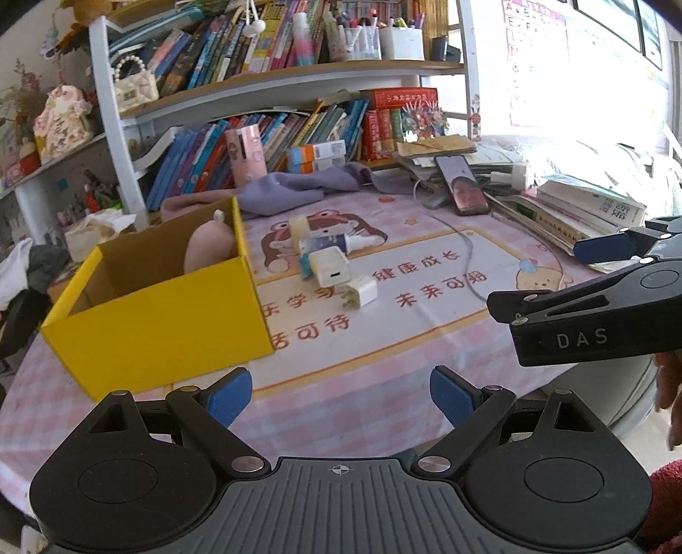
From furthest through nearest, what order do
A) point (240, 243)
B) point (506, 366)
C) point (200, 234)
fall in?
point (200, 234)
point (506, 366)
point (240, 243)

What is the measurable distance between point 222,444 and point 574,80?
1.908 m

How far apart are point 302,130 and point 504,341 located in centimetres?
69.8

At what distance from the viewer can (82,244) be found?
0.485 m

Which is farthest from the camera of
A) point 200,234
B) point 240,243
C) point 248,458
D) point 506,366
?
point 200,234

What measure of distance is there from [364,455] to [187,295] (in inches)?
10.71

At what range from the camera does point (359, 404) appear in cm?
28.6

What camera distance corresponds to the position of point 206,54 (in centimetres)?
56.2

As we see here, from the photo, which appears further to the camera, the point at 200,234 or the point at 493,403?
the point at 200,234

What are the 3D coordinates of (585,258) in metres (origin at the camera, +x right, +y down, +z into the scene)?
(0.165, -0.025, 0.170)

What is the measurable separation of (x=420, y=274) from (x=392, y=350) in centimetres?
14.4

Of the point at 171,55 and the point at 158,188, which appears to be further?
the point at 158,188

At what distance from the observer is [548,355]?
0.104m

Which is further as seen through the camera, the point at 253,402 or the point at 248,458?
the point at 253,402

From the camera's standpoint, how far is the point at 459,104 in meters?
0.873

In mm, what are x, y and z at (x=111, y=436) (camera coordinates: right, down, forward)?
(-59, 36, 59)

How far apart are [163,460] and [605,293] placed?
0.148 m

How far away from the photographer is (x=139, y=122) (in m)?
0.635

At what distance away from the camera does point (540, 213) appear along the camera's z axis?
0.488 metres

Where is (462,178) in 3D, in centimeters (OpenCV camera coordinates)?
(24.7, -24.0, 59.4)

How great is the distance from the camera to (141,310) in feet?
0.800

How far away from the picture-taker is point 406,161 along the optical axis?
68.9 cm

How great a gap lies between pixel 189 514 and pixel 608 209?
2.020 feet
